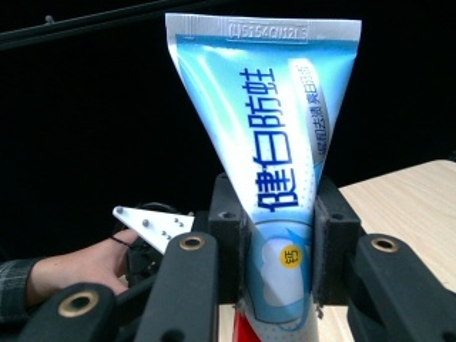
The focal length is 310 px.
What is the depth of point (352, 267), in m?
0.070
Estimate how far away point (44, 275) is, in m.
0.348
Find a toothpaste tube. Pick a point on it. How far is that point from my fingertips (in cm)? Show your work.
Where the fingertips would meet: pixel (264, 188), depth ~ 11.2 cm
Toothpaste tube: pixel (264, 67), depth ~ 8.9 cm
Forward = object depth - fingertip depth = 8.9 - 11.2 = -2.3 cm
Right of the fingertips ~ -0.2 cm
Down from the fingertips ~ -3.6 cm
Total distance = sqrt(forward**2 + right**2 + down**2) = sqrt((-2.3)**2 + (-0.2)**2 + (-3.6)**2) = 4.3 cm
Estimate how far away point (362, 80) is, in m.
0.994
